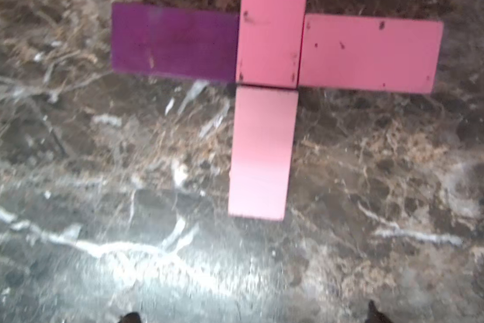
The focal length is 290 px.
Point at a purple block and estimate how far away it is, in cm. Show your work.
Location: (166, 40)
Endpoints: (111, 36), (236, 48)
Apparent size = √((236 − 111)² + (48 − 36)²) = 126 px
Actual size ≈ 5.9 cm
Depth = focal length × actual size ÷ apparent size = 290 × 5.9 ÷ 126 = 13.6 cm
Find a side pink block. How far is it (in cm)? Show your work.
Location: (366, 53)
Endpoints: (302, 49), (438, 58)
Apparent size = √((438 − 302)² + (58 − 49)²) = 136 px
Actual size ≈ 6.0 cm
Depth = focal length × actual size ÷ apparent size = 290 × 6.0 ÷ 136 = 12.8 cm
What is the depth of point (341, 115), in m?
0.154
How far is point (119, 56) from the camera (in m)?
0.140
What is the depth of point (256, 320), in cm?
18.1
